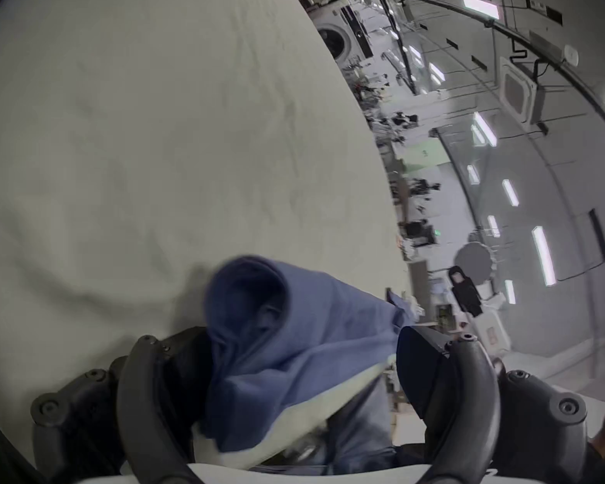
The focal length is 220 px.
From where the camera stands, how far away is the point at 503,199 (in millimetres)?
5337

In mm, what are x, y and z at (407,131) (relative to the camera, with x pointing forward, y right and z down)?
(6498, 3700, -3887)

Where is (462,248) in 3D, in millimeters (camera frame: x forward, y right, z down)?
(3355, 2962, 168)

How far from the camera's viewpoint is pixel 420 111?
5.710m

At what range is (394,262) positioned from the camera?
2.706 ft

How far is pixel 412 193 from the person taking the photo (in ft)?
14.621

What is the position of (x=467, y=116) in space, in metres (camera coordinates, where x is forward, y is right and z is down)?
(5.373, 5.798, -4.368)

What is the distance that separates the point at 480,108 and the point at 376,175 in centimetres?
836.5

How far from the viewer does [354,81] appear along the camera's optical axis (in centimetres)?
673.7

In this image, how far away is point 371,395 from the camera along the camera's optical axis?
0.461m

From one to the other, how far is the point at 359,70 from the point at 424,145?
4.353 m

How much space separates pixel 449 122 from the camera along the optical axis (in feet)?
18.982

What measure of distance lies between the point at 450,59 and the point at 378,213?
9.295 m

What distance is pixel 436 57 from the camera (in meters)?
5.115

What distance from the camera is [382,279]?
20.91 inches
